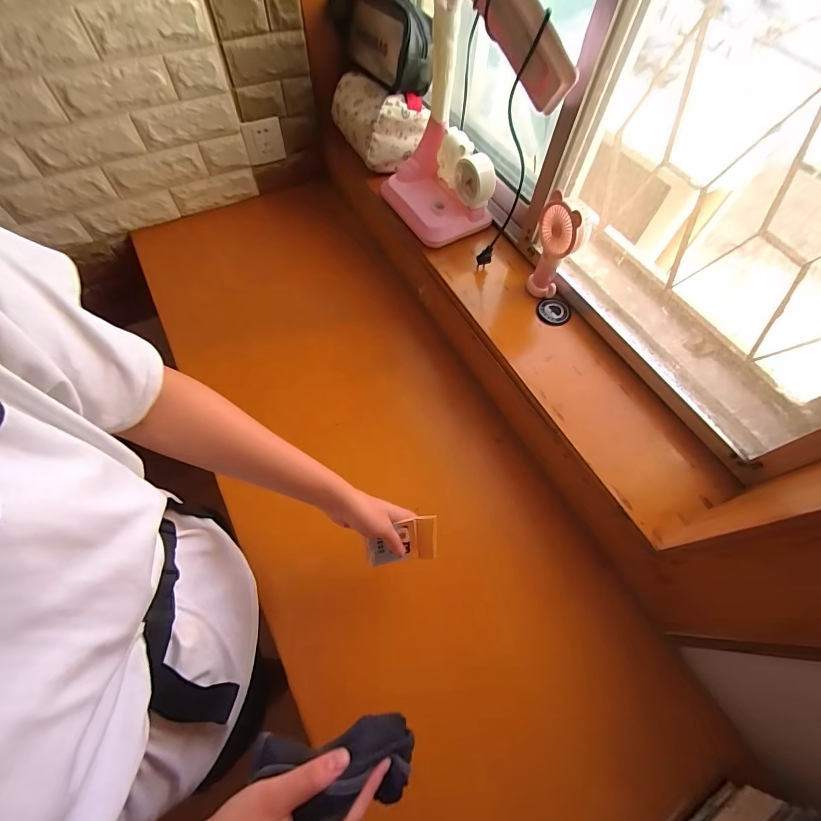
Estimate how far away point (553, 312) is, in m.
0.694
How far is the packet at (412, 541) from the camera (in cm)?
51.3
